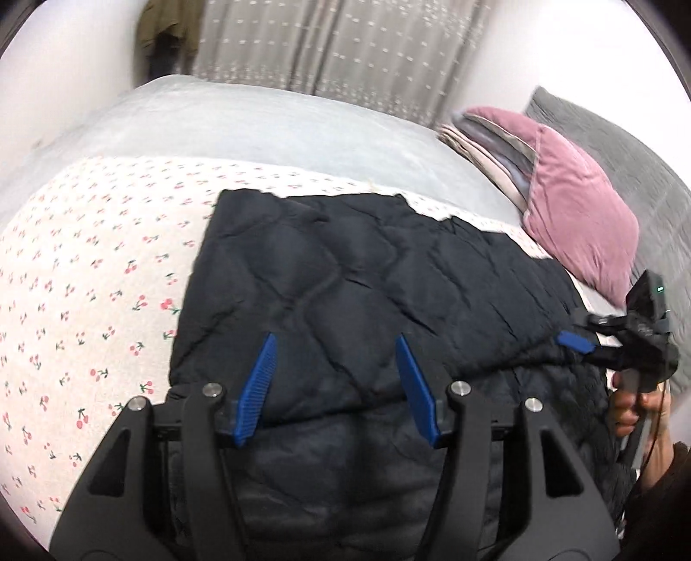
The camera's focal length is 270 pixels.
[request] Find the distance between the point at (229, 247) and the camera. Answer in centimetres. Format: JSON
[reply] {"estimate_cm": 20.3}
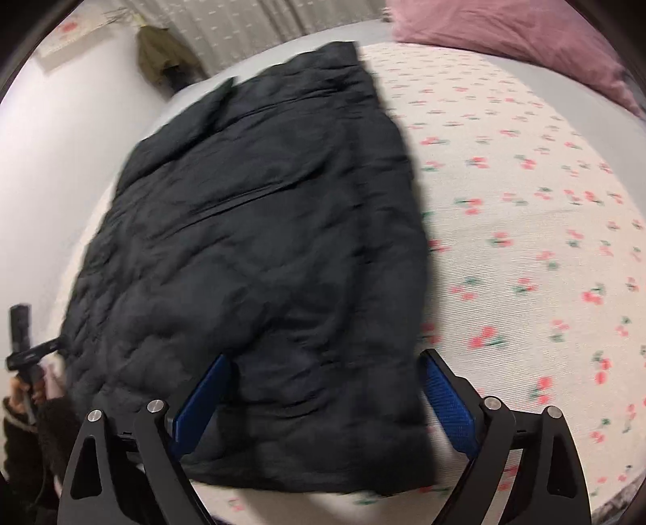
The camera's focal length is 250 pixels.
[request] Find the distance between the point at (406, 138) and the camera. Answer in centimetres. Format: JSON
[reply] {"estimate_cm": 18.1}
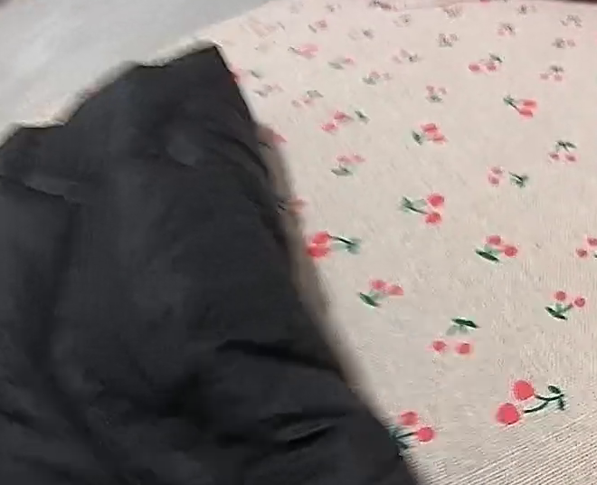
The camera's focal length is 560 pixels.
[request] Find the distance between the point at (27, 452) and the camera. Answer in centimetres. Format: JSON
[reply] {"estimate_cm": 11.3}
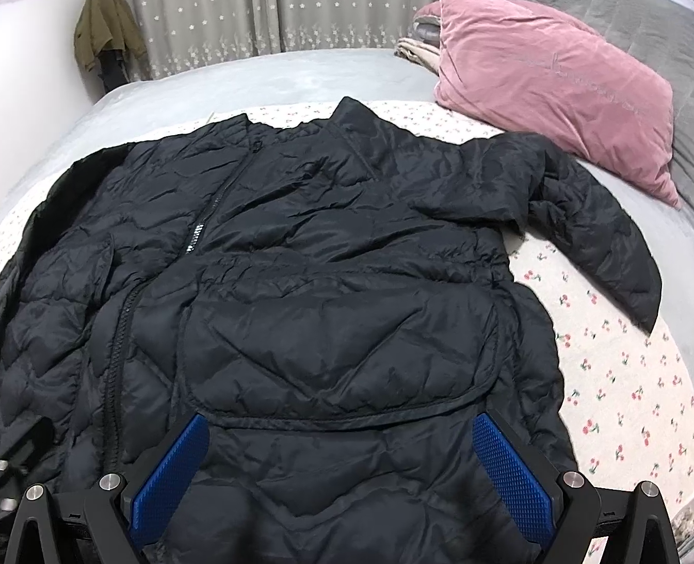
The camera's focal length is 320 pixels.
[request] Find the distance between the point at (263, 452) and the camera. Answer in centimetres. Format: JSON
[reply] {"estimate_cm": 15.1}
